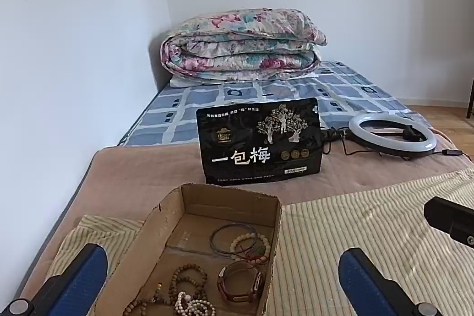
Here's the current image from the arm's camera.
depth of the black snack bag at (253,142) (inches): 20.9
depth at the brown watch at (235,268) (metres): 0.361
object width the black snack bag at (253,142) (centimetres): 15.3
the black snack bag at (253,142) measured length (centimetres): 23.5
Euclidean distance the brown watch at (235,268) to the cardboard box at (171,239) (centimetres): 11.4
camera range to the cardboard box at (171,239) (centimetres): 42.0
